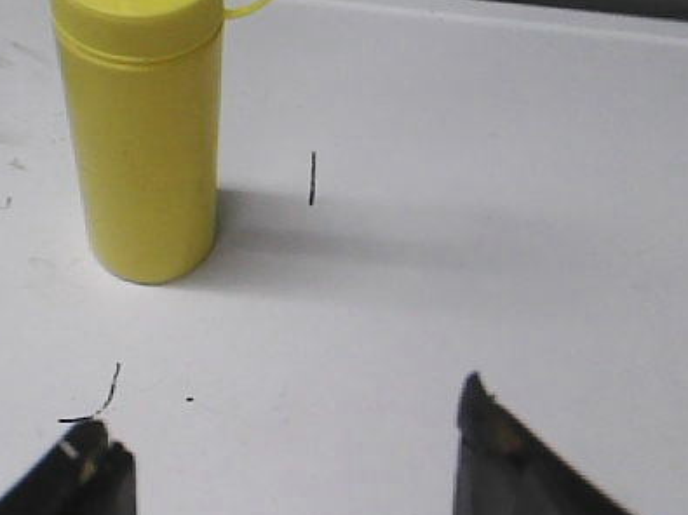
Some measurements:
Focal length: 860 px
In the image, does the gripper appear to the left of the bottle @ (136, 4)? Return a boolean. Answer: False
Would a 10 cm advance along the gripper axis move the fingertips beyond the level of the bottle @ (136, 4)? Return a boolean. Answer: False
